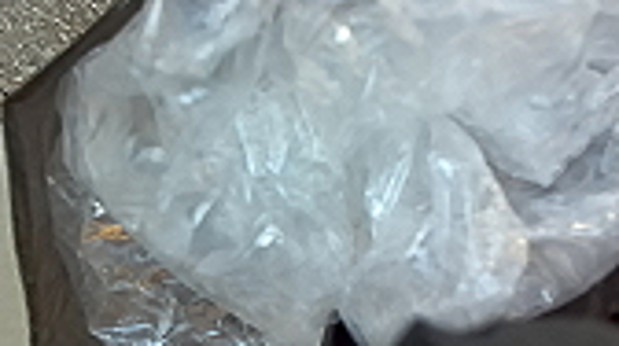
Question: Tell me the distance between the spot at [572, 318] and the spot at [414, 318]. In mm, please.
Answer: 84 millimeters

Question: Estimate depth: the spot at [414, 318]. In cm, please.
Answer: 11.7 centimeters

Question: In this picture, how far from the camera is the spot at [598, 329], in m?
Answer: 0.067 meters

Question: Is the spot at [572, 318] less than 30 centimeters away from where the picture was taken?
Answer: Yes

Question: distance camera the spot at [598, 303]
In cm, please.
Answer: 15.0 centimeters

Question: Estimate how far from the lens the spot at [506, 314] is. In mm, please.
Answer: 125 millimeters

